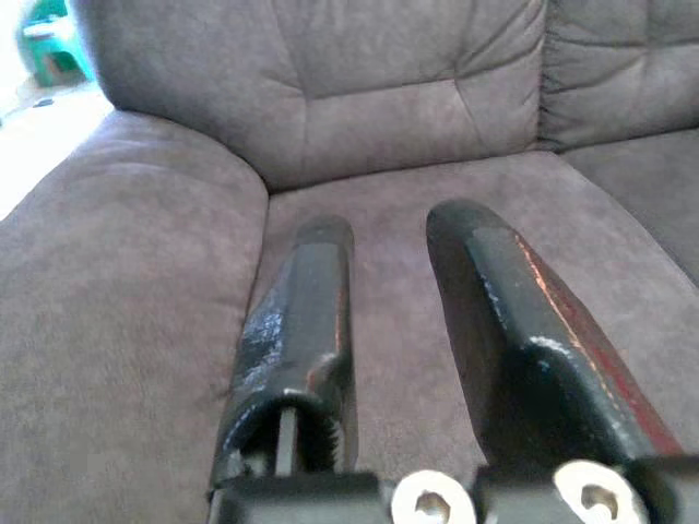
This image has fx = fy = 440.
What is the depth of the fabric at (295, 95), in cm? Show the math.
Physical size ≈ 63.7 cm
Edges: (108, 95), (537, 95)
Size in pixels = 537 - 108 = 429 px
Distance from the camera = focal length × physical size / size in pixels = 440 × 63.7 / 429 = 65.3 cm
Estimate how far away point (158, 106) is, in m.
0.618
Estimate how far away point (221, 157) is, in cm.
61.6
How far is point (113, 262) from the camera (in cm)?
39.5
